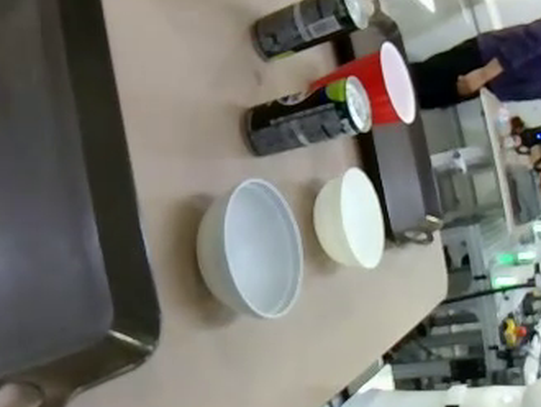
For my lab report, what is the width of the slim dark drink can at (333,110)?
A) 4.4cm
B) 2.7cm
A)

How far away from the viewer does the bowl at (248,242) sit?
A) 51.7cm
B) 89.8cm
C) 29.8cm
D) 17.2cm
A)

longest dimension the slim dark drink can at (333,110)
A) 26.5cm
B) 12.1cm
B)

